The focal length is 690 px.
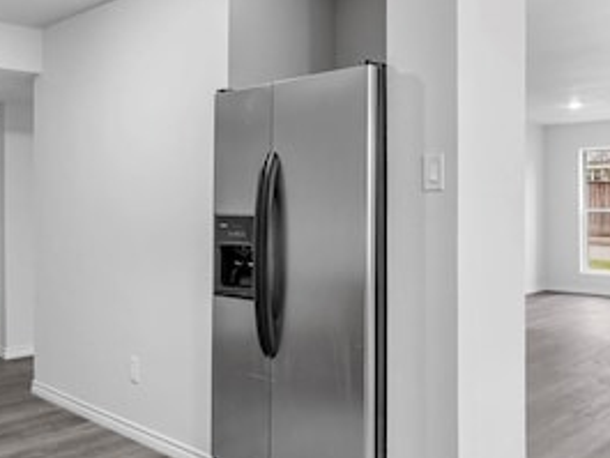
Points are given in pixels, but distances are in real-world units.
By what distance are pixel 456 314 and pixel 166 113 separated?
204cm

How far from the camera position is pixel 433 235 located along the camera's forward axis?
251 cm

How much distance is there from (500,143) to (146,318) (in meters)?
2.16

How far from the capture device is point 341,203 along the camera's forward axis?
276 cm

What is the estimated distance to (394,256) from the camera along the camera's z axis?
104 inches

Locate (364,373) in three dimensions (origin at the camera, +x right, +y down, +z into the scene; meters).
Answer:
(0.24, 0.56, 2.70)

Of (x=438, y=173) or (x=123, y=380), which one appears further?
(x=123, y=380)

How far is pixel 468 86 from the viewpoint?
246 cm

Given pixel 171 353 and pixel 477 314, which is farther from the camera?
pixel 171 353

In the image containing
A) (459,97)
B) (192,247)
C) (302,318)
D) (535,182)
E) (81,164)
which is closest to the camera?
(459,97)

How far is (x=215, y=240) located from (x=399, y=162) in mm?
1122

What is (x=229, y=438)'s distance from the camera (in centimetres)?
333

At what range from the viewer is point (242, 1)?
134 inches

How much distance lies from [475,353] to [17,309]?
4.73 metres

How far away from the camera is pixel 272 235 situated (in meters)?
3.01

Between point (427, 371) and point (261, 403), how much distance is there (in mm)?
916

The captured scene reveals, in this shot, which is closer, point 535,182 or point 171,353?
point 171,353

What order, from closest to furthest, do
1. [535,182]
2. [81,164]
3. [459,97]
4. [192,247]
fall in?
[459,97] → [192,247] → [81,164] → [535,182]

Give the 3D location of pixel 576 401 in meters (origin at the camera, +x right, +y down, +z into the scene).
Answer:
(1.83, 1.15, 4.64)

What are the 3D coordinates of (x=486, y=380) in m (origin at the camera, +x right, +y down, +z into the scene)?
(0.81, 0.67, 3.08)

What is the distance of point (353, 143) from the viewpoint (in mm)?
2702

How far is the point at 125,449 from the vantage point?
3.88 m

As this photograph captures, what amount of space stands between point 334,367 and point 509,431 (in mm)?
997
